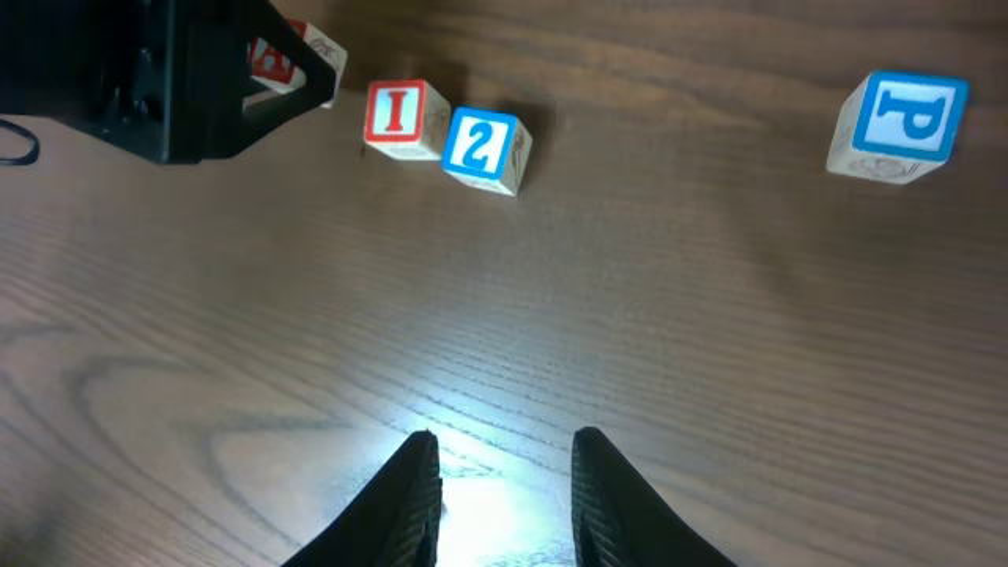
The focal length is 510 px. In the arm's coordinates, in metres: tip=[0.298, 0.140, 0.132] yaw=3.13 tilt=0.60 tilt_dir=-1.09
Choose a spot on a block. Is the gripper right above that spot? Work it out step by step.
Block: at (901, 112)
Where the gripper would land: (596, 386)
Offset right in the picture ~ 0.111 m
Offset up in the picture ~ 0.102 m
Picture right, in the arm's axes = (cos(yaw), sin(yaw)) = (cos(3.13), sin(3.13)) = (-1.000, 0.012)
Picture up, in the arm's axes = (-sin(yaw), cos(yaw)) = (-0.012, -1.000)
Move = offset right * picture right + offset up * picture up = 0.111 * (-1.000, 0.012) + 0.102 * (-0.012, -1.000) = (-0.112, -0.101) m
Target = tip + move = (0.298, 0.140) + (-0.112, -0.101) = (0.186, 0.039) m
Distance to move = sqrt((-0.112)**2 + (-0.101)**2) = 0.151 m
Lined up (within 0.02 m)? 0.151 >= 0.02, so no
